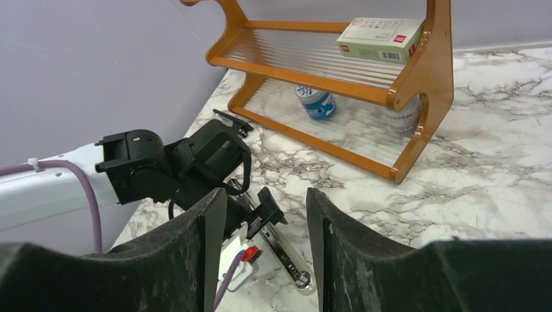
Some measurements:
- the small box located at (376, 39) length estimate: 11.6 cm
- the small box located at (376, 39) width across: 6.2 cm
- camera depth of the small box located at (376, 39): 38.5 cm
